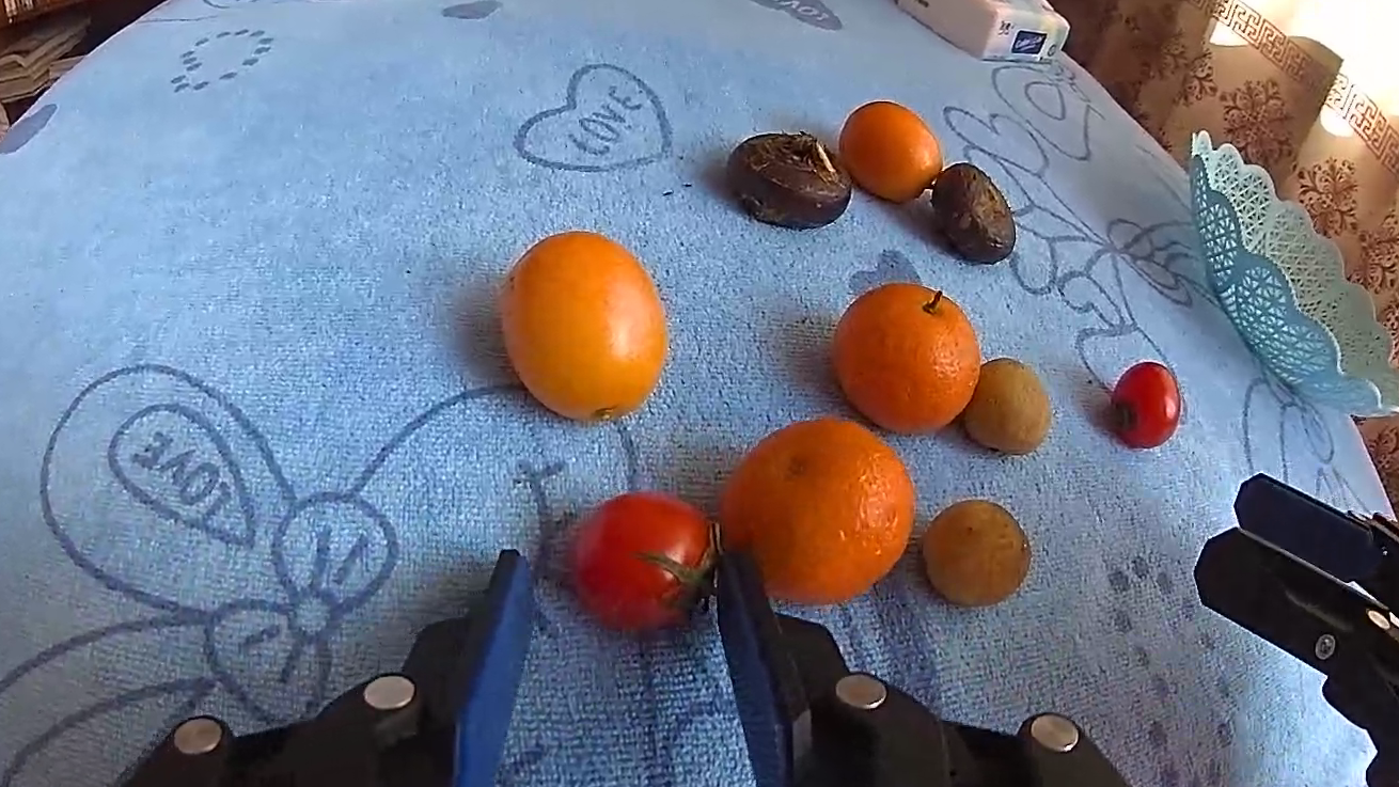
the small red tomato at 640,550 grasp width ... 1.0 in
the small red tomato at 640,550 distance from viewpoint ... 4.5 in
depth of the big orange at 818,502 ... 4.5 in
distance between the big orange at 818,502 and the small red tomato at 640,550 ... 1.3 in
